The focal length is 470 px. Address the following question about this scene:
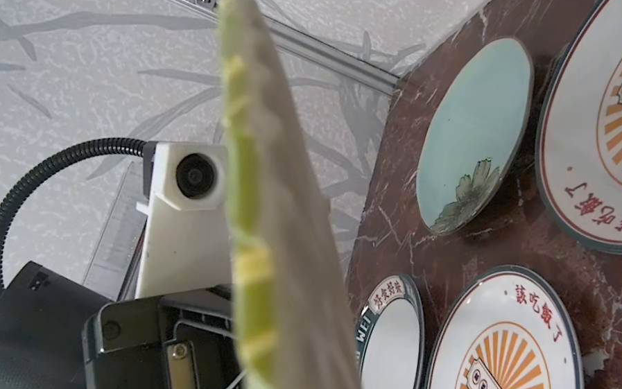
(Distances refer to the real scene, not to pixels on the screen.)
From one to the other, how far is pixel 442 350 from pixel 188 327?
0.277 m

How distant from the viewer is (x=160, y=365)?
21.9cm

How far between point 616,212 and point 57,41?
2.784ft

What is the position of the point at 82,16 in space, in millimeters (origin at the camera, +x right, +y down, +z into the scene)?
(-373, -274, 836)

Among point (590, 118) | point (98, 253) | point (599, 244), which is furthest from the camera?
point (98, 253)

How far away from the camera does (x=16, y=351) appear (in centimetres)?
26.2

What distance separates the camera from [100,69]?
835 mm

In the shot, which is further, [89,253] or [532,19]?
[89,253]

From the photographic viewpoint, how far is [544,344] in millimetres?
304

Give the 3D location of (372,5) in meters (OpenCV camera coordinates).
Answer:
(0.099, -0.275, 0.739)

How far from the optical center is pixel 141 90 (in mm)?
846

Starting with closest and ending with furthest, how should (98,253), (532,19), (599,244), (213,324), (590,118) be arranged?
(213,324), (599,244), (590,118), (532,19), (98,253)

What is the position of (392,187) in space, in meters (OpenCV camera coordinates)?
(0.129, -0.009, 0.714)

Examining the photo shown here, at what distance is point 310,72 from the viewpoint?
910 millimetres

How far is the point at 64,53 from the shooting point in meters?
0.825

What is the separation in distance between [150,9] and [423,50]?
18.74 inches

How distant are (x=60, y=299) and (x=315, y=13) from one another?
2.119 ft

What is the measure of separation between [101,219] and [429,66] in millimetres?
578

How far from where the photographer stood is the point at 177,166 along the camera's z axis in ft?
0.777

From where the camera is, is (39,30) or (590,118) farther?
(39,30)

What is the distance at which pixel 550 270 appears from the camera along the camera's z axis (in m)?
0.331

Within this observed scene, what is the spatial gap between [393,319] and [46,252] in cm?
57.0
